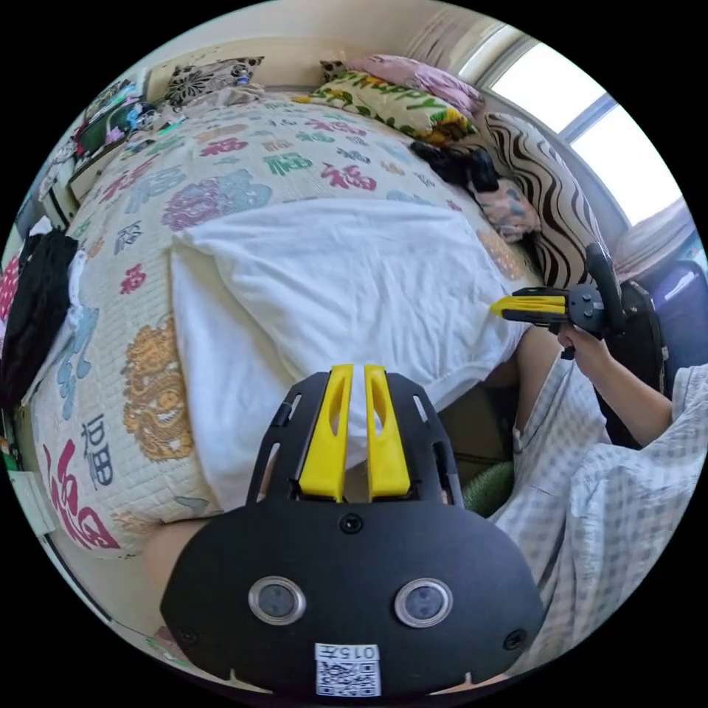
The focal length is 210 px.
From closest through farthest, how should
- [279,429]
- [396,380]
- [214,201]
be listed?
[279,429]
[396,380]
[214,201]

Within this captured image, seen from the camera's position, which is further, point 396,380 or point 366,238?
point 366,238

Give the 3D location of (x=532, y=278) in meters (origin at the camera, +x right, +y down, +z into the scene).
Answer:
(0.518, -0.245, 0.444)

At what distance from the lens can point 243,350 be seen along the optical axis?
0.185 m

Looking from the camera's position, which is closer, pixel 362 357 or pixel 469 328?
pixel 362 357

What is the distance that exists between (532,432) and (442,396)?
0.594 ft

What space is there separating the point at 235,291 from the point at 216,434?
140 mm

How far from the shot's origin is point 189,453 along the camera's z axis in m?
0.138

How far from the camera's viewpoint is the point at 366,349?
220mm

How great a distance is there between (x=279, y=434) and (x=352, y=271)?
21.2 cm

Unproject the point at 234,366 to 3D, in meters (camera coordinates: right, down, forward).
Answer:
(-0.117, 0.005, 0.178)

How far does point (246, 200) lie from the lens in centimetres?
23.0

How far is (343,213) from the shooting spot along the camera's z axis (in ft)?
0.803

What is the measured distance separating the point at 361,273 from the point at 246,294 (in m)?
0.136

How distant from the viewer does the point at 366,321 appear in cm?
22.7

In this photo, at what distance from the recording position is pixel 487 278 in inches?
13.15

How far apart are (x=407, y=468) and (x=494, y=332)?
1.089ft

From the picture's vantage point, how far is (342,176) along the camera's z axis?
29.8 centimetres

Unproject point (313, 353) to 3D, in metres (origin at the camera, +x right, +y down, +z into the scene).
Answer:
(-0.041, -0.008, 0.193)

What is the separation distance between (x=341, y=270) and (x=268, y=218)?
119 mm

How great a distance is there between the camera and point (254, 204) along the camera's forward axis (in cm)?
23.1

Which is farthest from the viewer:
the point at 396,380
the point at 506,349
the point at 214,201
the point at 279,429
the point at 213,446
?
the point at 506,349

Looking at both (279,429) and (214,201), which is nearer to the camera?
(279,429)
